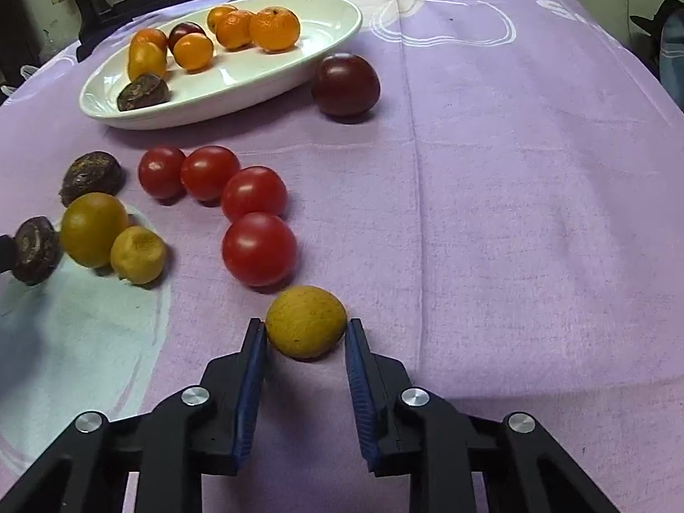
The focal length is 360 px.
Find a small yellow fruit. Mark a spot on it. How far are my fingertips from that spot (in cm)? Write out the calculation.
Where the fingertips would meet: at (309, 337), depth ~ 12.9 cm
Small yellow fruit: at (305, 309), depth ~ 11.4 cm
Ahead = object depth - fingertip depth = 11.4 - 12.9 = -1.5 cm
Right of the fingertips ~ -0.1 cm
Down from the fingertips ~ -1.4 cm
Distance = sqrt(ahead**2 + right**2 + down**2) = sqrt((-1.5)**2 + (-0.1)**2 + (-1.4)**2) = 2.1 cm
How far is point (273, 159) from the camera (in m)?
0.201
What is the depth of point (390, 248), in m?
0.151
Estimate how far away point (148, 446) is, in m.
0.058
